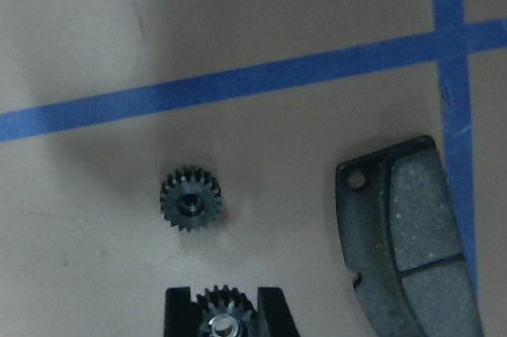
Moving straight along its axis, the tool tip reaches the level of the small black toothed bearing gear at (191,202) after 3 cm.
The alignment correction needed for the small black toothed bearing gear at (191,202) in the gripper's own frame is 1 cm left and 3 cm up.
